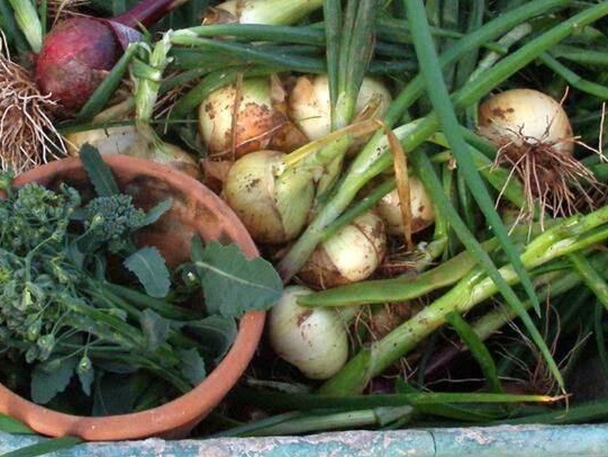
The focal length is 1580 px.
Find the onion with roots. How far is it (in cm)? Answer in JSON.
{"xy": [538, 152], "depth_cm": 94.5}
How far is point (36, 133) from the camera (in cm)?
96.6
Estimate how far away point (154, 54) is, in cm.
95.3
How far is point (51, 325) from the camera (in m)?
0.84
